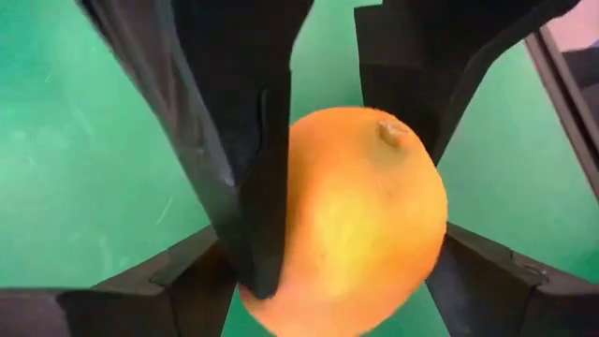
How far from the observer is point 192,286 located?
2.62 inches

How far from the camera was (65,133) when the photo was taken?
5.13 inches

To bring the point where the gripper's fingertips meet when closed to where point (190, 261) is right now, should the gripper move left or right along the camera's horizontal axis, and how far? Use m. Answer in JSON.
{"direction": "left", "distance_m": 0.035}

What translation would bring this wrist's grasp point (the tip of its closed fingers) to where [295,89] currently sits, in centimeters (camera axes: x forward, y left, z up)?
(4.1, 1.3, 6.0)

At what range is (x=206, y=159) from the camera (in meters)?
0.048

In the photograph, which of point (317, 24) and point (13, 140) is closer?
point (13, 140)

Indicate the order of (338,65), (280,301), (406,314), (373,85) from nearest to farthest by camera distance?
1. (280,301)
2. (373,85)
3. (406,314)
4. (338,65)

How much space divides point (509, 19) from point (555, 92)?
5.05 inches

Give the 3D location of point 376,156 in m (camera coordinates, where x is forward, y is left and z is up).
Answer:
(0.069, -0.017, 0.003)

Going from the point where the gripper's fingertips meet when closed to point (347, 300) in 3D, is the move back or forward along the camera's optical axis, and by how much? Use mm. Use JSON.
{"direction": "back", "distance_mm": 42}

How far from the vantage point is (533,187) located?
0.148 m

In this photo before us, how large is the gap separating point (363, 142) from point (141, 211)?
0.326ft

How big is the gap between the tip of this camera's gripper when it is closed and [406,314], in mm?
53

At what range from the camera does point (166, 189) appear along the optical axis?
0.420 feet

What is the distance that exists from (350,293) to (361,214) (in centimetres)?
1.8

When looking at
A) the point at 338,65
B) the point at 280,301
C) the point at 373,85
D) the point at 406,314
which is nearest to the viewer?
the point at 280,301

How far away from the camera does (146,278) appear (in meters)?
0.061

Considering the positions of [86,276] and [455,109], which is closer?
[455,109]

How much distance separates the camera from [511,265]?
0.216 feet

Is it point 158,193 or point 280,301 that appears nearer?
point 280,301

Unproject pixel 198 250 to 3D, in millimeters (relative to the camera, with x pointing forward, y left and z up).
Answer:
(74, 25, -19)

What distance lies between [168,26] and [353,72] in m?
0.134

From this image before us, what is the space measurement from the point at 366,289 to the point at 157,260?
48mm

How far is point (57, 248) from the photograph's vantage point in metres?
0.116

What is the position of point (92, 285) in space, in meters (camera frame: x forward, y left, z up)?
(0.113, 0.079, -0.043)

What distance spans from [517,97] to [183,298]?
0.612 feet

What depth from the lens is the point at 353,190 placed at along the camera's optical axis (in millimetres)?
66
